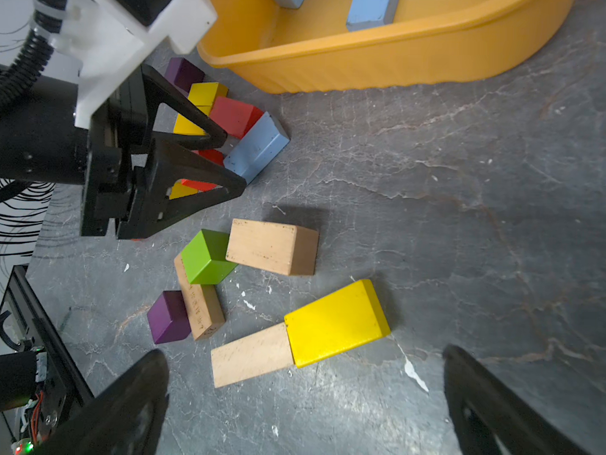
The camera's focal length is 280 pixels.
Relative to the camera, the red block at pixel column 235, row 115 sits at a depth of 260 mm.
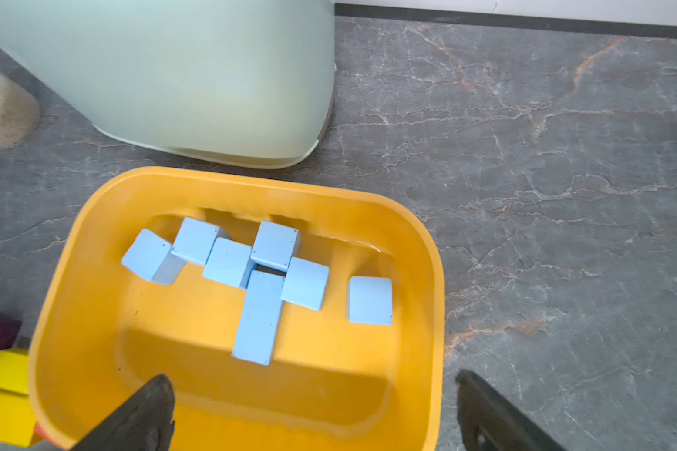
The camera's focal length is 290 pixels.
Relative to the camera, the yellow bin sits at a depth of 214 mm.
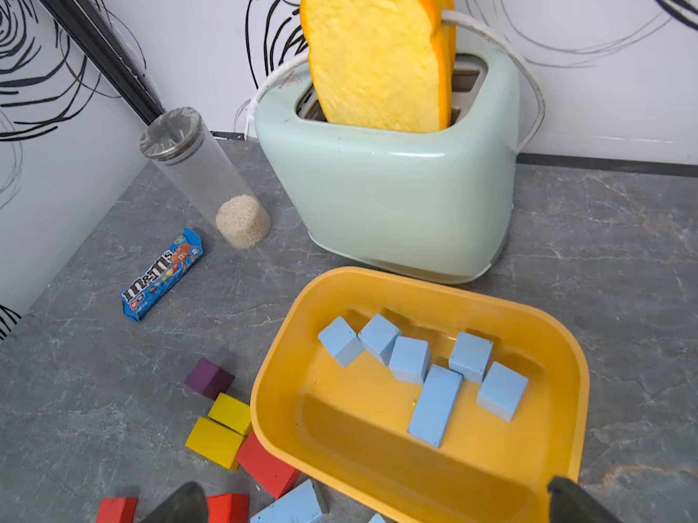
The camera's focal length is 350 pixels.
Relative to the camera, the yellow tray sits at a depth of 278 mm.
